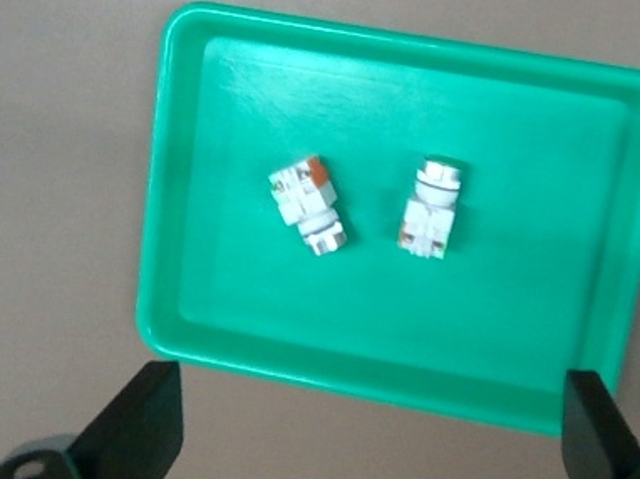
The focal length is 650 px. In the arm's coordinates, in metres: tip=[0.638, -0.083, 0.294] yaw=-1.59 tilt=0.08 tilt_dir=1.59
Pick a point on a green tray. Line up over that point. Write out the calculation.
Green tray: pixel (473, 334)
Going straight down, the gripper lands at: (429, 221)
Gap right in the image ~ 0.028 m
Gap up in the image ~ -0.089 m
Image right, in the arm's axes = (cos(yaw), sin(yaw)) = (cos(-1.59), sin(-1.59)) = (-0.019, -1.000)
Image up, in the arm's axes = (-sin(yaw), cos(yaw)) = (1.000, -0.019)
Move = gap right * image right + gap up * image up = 0.028 * (-0.019, -1.000) + (-0.089) * (1.000, -0.019) = (-0.090, -0.026) m
Target = tip + move = (0.638, -0.083) + (-0.090, -0.026) = (0.548, -0.109) m
Length of the move = sqrt((-0.090)**2 + (-0.026)**2) = 0.094 m
Lined up before the move (within 0.02 m)? 0.094 >= 0.02, so no
